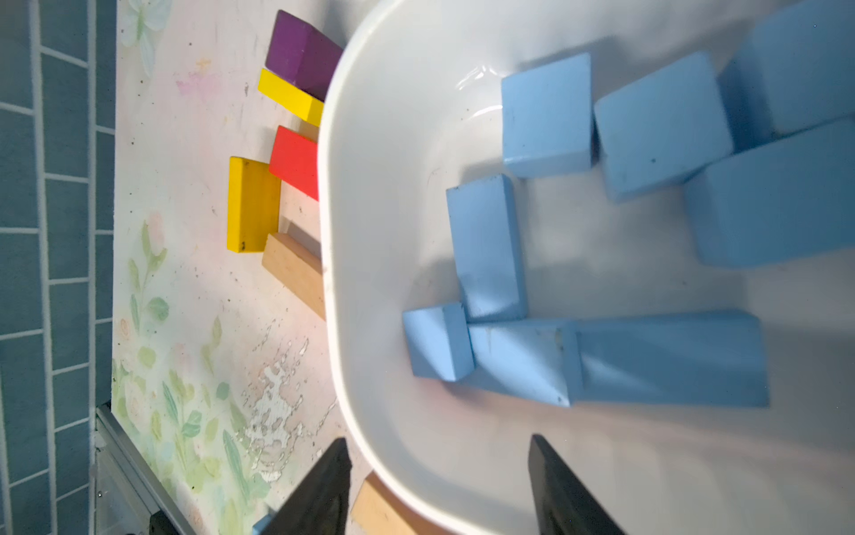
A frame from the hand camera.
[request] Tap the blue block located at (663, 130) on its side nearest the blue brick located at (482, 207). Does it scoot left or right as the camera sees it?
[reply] Right.
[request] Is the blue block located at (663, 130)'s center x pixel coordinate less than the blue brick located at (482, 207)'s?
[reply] No.
